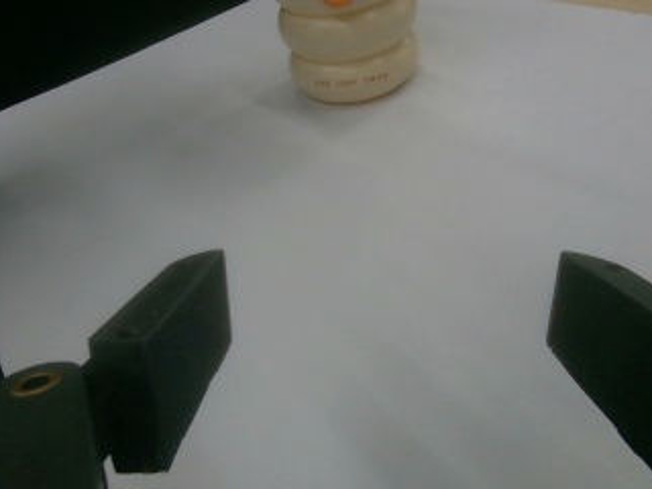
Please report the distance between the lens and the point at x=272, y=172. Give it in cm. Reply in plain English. The camera is separated from the point at x=272, y=172 by 29.7 cm.
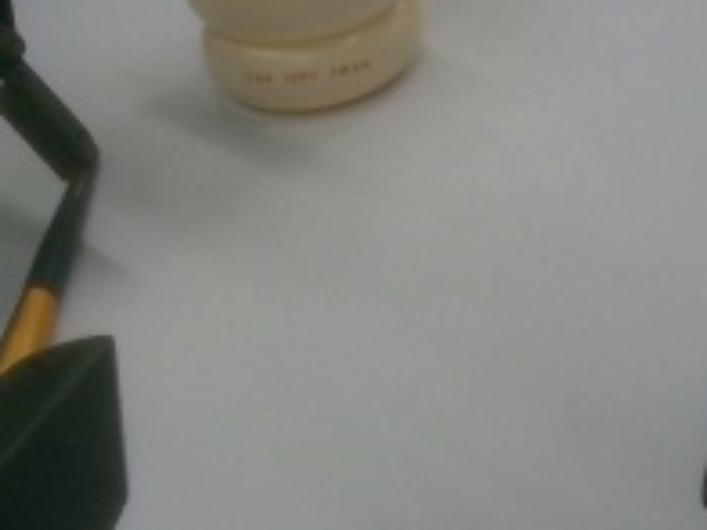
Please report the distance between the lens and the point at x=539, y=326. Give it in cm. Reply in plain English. The camera is separated from the point at x=539, y=326 by 24.4 cm.
